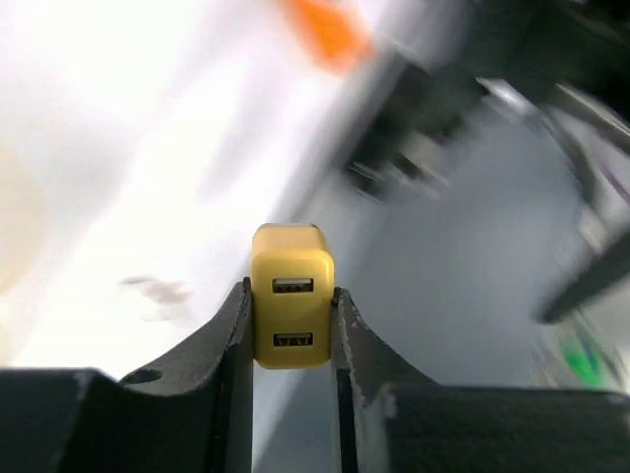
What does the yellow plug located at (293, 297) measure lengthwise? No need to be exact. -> roughly 5 cm
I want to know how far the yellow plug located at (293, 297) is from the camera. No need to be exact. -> roughly 13 cm
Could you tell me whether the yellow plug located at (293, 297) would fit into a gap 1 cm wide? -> nope
